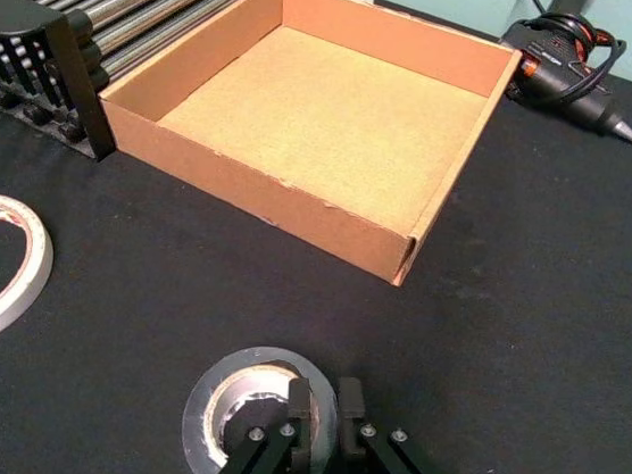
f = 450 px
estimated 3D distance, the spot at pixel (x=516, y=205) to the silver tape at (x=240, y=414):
204mm
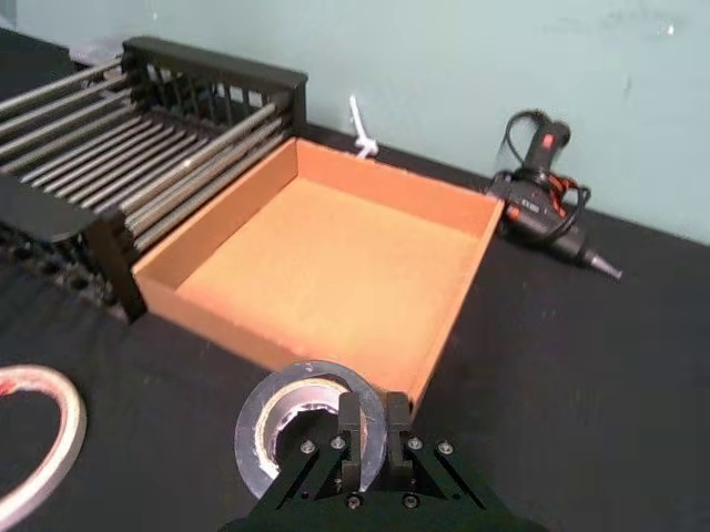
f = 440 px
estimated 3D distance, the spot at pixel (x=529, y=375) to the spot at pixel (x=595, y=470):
64mm
